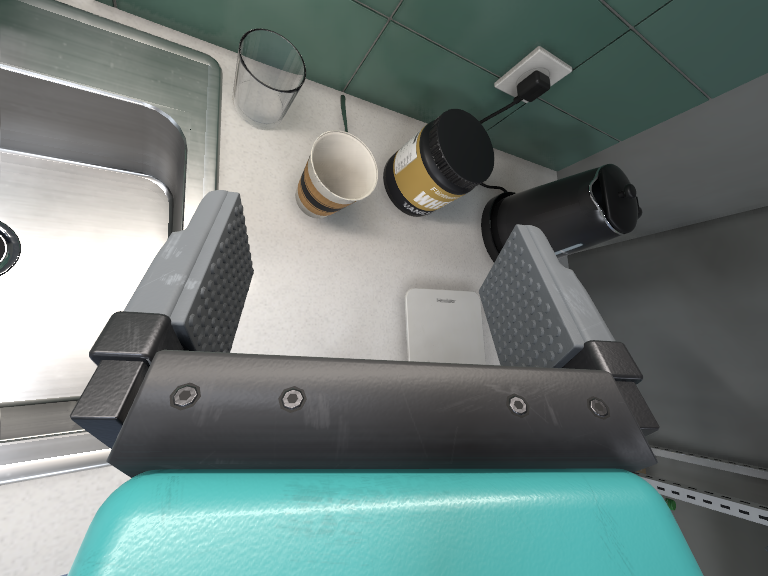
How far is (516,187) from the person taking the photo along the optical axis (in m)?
0.780

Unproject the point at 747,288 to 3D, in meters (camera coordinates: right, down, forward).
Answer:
(1.320, 0.002, 1.240)

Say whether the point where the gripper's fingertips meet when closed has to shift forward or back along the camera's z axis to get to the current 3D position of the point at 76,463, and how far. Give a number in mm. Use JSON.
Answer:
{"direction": "forward", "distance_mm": 203}

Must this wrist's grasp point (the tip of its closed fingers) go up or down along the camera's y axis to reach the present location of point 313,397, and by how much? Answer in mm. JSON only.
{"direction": "down", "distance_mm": 35}

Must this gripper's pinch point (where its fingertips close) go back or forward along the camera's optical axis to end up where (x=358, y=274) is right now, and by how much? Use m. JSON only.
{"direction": "forward", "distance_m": 0.402}

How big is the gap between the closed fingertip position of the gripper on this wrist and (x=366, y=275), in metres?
0.410

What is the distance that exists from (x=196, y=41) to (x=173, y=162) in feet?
0.535

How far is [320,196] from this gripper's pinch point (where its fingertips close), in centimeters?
32.2

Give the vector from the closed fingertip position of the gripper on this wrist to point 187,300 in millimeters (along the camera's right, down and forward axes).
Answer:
(-43, 18, -51)

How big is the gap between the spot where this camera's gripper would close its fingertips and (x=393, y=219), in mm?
466

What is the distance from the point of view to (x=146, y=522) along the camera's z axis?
0.046 m

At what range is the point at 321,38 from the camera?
0.466 m

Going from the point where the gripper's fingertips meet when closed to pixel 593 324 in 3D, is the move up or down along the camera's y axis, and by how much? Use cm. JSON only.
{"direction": "down", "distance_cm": 2.5}

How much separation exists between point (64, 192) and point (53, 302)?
0.528 feet

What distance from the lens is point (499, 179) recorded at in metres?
0.752

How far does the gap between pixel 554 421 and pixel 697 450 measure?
72.78 inches

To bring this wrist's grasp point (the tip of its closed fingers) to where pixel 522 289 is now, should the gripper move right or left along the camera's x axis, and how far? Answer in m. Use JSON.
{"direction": "right", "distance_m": 0.049}

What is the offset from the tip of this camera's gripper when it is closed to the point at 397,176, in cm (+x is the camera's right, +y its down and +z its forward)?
(2.4, -16.4, 41.6)

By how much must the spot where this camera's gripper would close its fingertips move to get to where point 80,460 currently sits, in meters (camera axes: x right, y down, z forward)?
(-0.296, 0.184, 0.205)

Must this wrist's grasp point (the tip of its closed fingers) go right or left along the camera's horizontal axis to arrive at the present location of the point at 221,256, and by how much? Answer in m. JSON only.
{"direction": "left", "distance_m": 0.044}
